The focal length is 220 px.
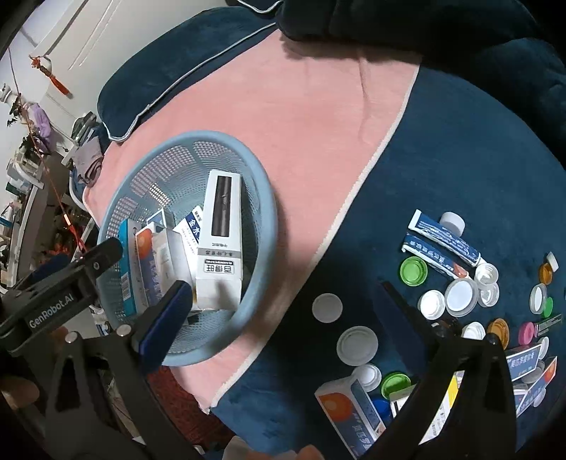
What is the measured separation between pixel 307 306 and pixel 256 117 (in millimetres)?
280

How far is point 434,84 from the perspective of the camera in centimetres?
23.8

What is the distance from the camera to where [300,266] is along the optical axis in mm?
215

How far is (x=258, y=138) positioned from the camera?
11.37 inches

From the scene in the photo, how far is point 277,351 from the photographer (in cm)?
19.3

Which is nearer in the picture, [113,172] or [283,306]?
[283,306]

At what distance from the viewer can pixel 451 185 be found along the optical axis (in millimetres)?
190

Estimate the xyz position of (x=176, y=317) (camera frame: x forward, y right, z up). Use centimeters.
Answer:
(8.6, -4.7, -4.1)

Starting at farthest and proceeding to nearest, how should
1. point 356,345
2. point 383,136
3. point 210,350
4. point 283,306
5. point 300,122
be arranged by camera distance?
point 300,122 > point 383,136 > point 283,306 > point 356,345 > point 210,350

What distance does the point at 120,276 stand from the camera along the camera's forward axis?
0.225 metres

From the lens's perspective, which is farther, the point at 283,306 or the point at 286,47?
the point at 286,47

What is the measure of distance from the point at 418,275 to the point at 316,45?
1.601 ft

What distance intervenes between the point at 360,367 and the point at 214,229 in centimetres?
18.2

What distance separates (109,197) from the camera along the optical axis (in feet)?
1.151

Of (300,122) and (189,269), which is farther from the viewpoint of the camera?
(300,122)

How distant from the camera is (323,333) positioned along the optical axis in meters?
0.187

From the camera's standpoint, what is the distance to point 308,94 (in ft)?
0.979

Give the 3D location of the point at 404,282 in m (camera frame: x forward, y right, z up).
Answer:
(0.177, 0.120, -0.051)

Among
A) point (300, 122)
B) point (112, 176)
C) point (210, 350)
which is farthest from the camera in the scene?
point (112, 176)

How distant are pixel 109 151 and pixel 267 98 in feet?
1.317

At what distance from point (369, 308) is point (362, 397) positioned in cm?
8.7

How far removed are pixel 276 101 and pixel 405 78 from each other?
9.18 inches

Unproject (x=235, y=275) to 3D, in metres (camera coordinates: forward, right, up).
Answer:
(0.163, -0.034, -0.036)
